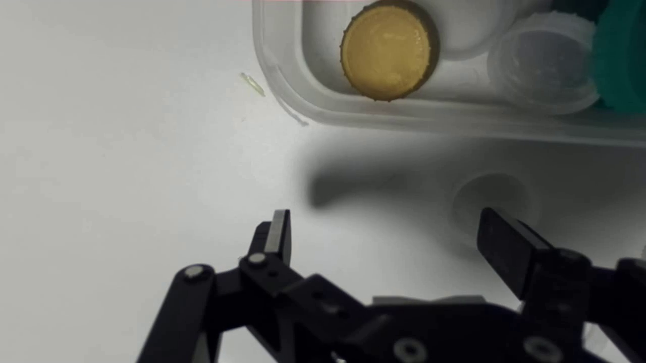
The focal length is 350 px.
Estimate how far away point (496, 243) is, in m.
0.144
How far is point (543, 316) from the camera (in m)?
0.083
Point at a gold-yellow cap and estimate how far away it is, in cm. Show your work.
Pixel: (386, 52)
Opposite edges: (340, 50), (439, 50)
Size in pixels = 439 − 340 = 99 px
Actual size ≈ 3.9 cm
Distance from the camera = focal length × actual size / size in pixels = 350 × 3.9 / 99 = 13.8 cm
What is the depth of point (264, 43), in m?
0.117
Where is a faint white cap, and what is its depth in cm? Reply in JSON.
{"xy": [492, 193], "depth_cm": 16.6}
